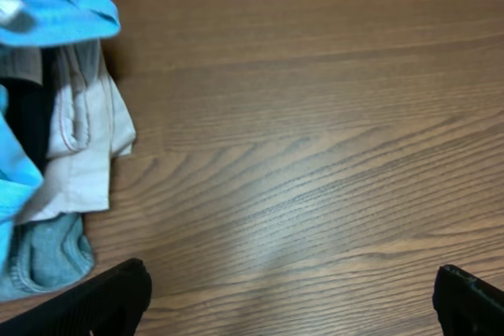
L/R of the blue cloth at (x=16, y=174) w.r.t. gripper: Left.
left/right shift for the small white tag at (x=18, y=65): 17.6 cm to the left.
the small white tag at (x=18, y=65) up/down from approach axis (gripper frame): 4.7 cm up.
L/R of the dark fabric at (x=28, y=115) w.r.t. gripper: Left.
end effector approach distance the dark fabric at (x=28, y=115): 12.4 cm.
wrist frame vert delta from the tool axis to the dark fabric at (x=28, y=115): 1.6 cm up.
